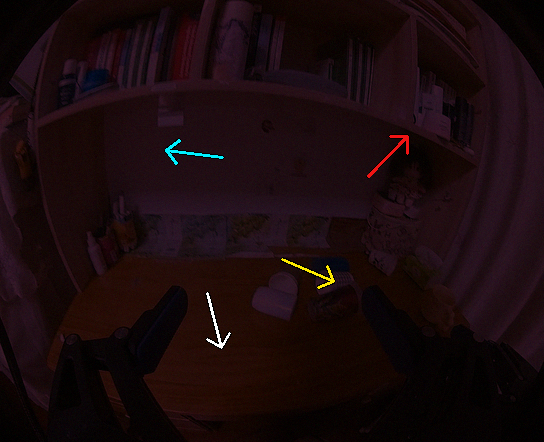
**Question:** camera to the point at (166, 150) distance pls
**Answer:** Approx. 53.3 centimetres

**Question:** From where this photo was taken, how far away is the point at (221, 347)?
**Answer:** Approx. 35.9 centimetres

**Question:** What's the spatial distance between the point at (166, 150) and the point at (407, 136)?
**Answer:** Approx. 84.4 centimetres

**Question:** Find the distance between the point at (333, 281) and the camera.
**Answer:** Approx. 48.5 centimetres

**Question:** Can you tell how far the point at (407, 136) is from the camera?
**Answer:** Approx. 62.4 centimetres

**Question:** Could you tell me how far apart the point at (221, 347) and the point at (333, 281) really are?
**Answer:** Approx. 30.1 centimetres

